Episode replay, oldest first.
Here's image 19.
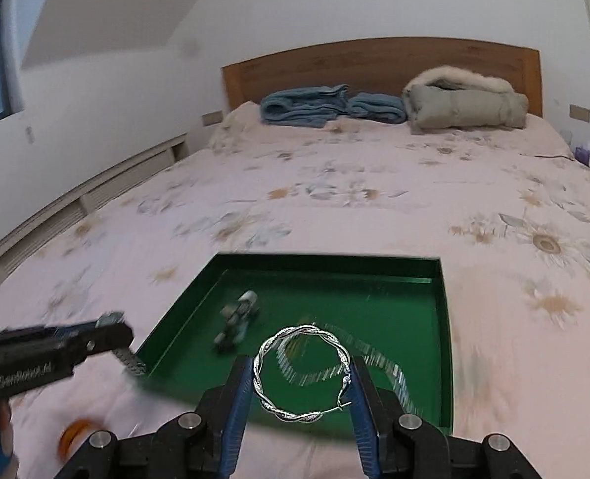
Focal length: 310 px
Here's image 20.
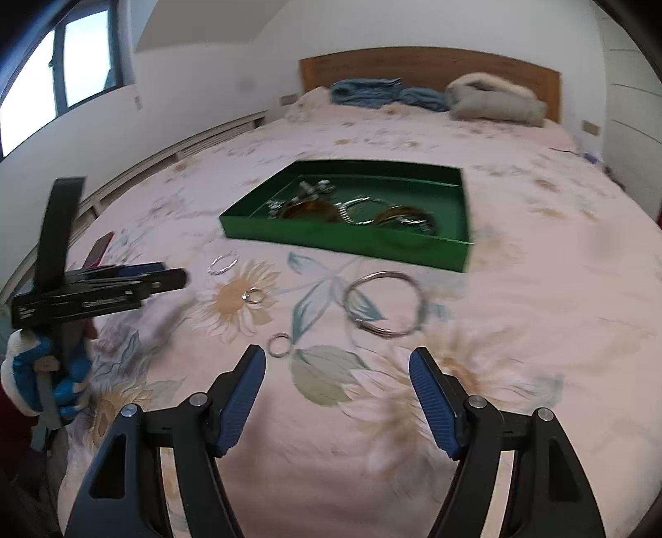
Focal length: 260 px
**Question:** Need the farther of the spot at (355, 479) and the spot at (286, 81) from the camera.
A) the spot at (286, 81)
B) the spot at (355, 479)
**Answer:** A

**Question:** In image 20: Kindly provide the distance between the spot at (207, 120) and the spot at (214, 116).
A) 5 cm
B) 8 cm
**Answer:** B

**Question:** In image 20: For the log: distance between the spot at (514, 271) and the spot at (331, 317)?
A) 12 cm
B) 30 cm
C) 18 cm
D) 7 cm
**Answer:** C

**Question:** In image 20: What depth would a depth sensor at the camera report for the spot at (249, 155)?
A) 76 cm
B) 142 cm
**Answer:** A

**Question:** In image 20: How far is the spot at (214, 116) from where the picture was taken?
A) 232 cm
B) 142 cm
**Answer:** B

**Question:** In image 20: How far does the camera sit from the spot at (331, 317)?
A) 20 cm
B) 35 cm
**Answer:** A

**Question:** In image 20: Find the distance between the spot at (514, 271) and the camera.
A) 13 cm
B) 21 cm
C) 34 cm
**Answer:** B

